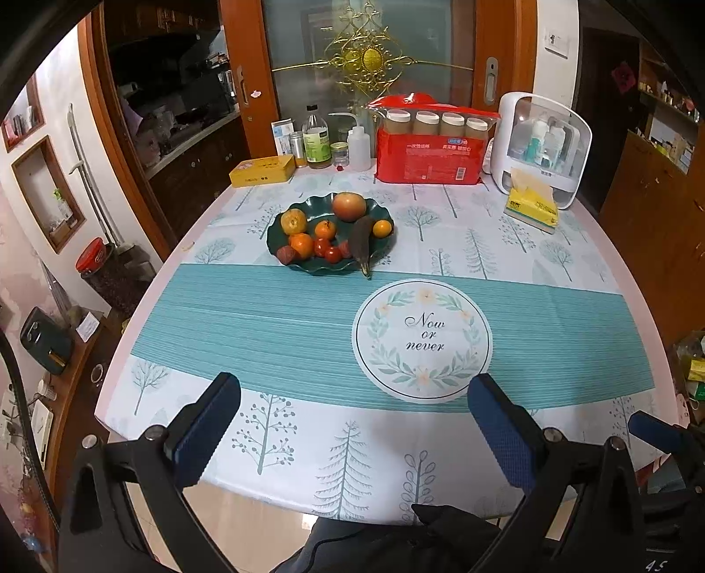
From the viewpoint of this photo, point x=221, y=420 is 9.2 cm away.
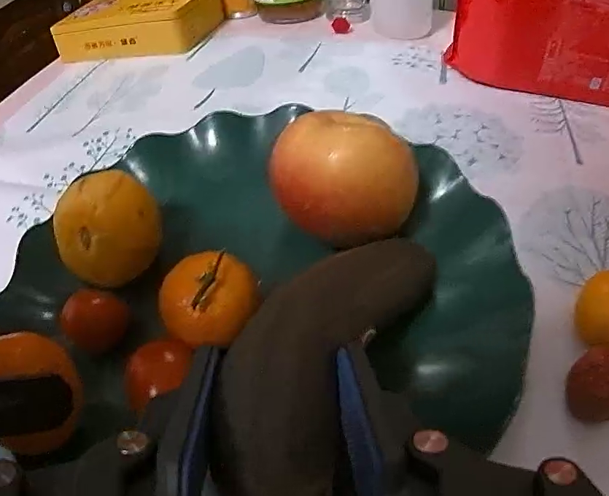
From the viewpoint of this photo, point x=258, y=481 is 9.1 cm away.
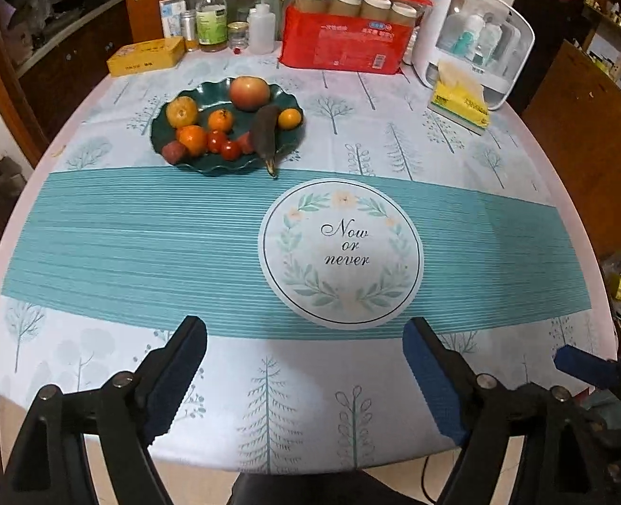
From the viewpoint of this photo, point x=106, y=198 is 33.8 cm away.
